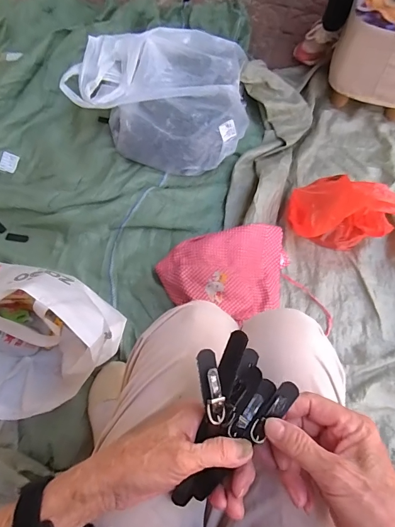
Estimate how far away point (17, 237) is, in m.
0.900
